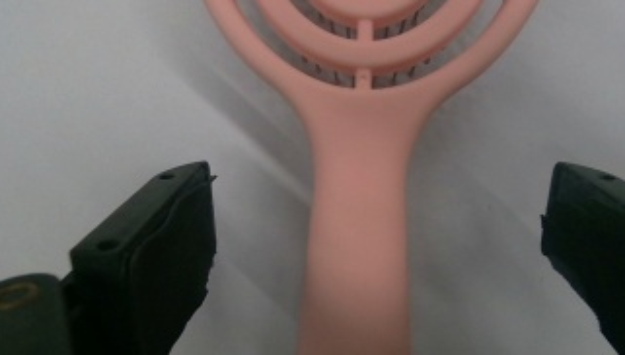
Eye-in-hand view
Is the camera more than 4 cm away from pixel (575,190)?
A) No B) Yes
B)
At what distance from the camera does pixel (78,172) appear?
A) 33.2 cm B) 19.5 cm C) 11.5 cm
C)
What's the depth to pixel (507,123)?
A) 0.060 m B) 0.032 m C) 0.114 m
C)
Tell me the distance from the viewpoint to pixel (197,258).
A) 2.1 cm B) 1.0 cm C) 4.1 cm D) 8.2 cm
D)
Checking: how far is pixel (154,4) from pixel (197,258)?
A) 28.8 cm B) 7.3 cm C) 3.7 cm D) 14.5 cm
B)
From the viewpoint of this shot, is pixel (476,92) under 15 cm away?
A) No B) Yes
B)
